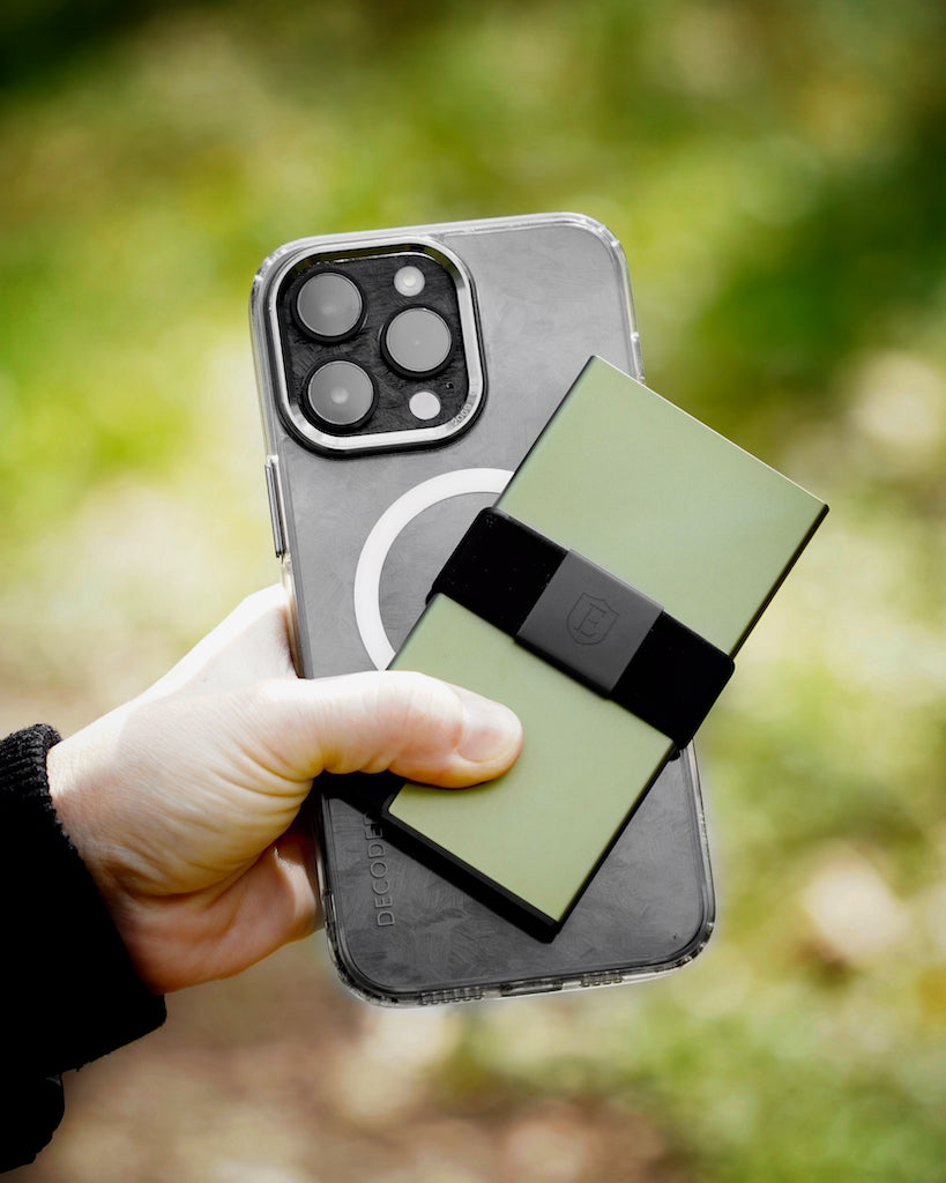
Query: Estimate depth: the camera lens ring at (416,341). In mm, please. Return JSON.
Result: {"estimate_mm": 350}
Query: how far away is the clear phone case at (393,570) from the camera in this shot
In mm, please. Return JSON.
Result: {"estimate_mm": 346}
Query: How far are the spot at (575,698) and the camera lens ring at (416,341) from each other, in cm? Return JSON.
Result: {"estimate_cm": 7.8}
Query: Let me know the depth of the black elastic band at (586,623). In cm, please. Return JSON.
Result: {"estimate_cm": 33.0}
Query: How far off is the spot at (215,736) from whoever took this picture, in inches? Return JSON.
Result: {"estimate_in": 12.9}
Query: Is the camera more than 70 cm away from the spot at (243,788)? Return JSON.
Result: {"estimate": false}
